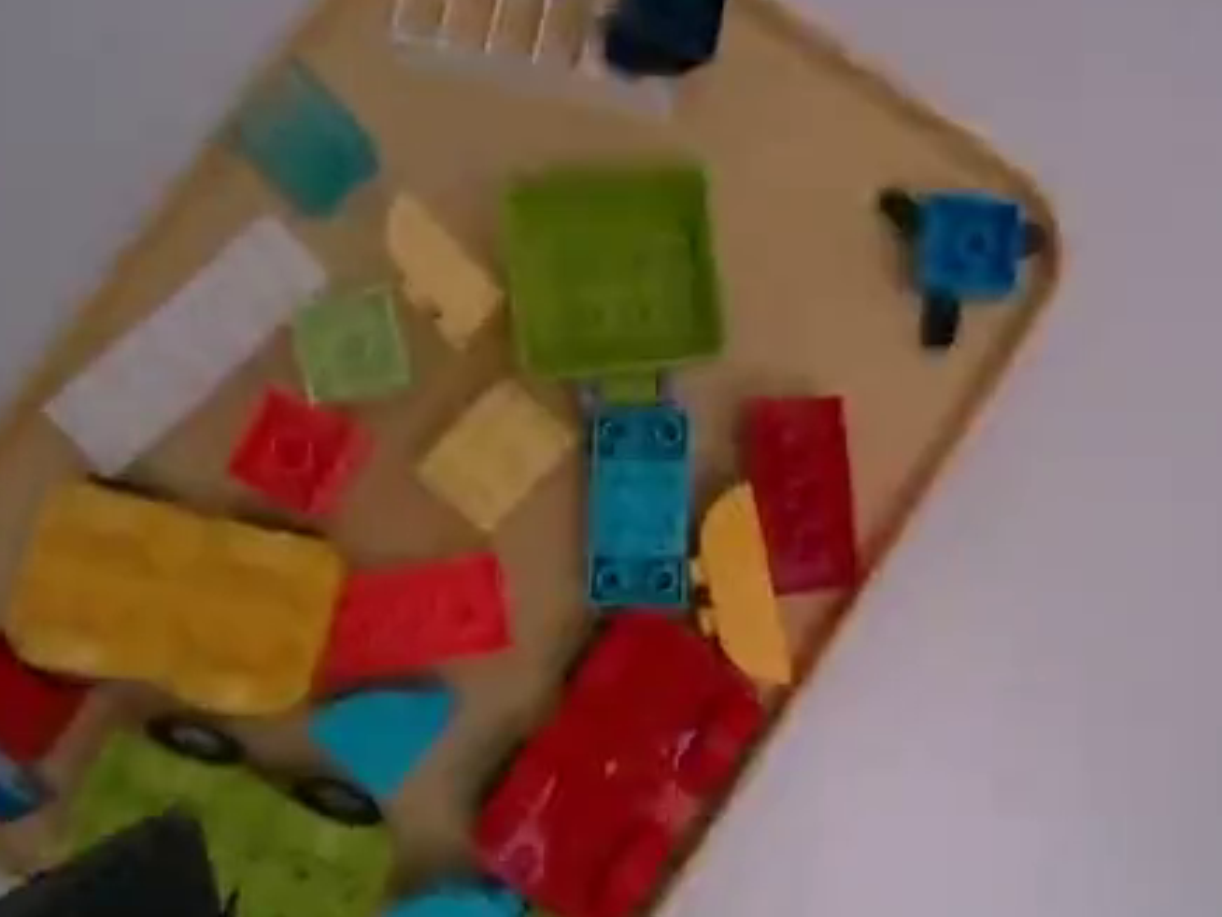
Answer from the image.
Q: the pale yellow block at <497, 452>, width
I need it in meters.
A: 0.044 m
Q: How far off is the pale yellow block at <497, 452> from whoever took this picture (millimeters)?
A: 356 mm
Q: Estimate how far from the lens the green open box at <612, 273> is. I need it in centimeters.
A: 35.0 cm
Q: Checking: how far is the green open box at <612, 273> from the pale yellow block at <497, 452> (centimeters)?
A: 6.9 cm
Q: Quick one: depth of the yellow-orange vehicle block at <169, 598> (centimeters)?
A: 33.6 cm
